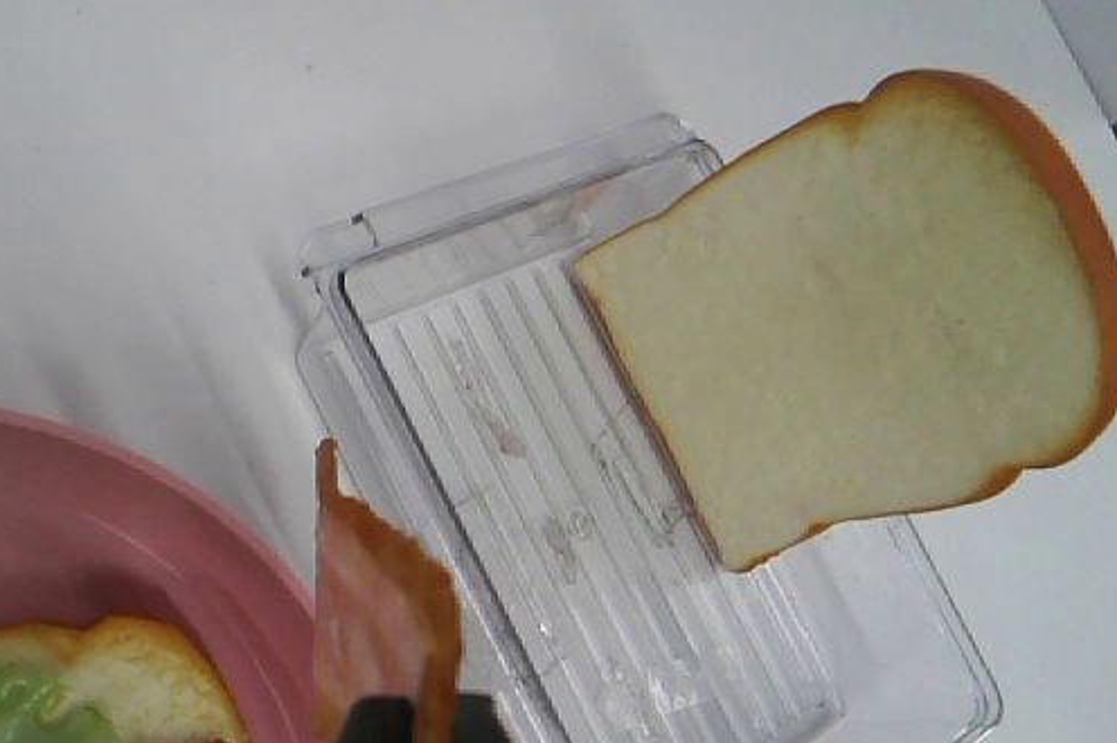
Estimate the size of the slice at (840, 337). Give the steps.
Physical size ≈ 13.3 cm
Edges: (657, 429), (1096, 210)
Size in the image = √((1096 − 657)² + (429 − 210)²) = 491 px
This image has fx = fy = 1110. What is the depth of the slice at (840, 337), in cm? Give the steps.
Depth = focal length × physical size / size in the image = 1110 × 13.3 / 491 = 30.1 cm
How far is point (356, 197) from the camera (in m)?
0.325
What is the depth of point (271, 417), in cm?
29.7
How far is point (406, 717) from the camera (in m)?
0.110
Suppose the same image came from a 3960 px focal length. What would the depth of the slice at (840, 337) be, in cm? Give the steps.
Depth = focal length × physical size / size in the image = 3960 × 13.3 / 491 = 107.3 cm
